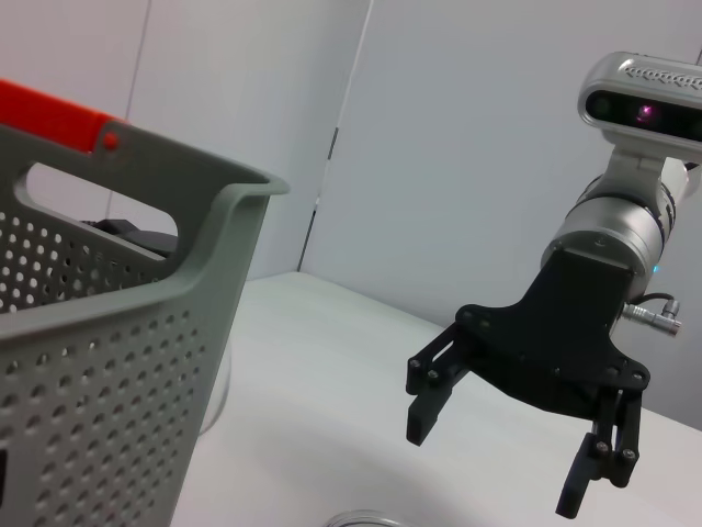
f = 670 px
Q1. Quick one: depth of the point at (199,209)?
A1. Approximately 33.1 centimeters.

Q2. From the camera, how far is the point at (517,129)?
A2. Approximately 80.4 centimeters.

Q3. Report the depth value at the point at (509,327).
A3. Approximately 36.9 centimeters.

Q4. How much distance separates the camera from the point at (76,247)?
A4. Approximately 36.9 centimeters.

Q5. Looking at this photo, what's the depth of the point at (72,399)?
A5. Approximately 21.1 centimeters.

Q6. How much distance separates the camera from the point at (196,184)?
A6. Approximately 33.0 centimeters.

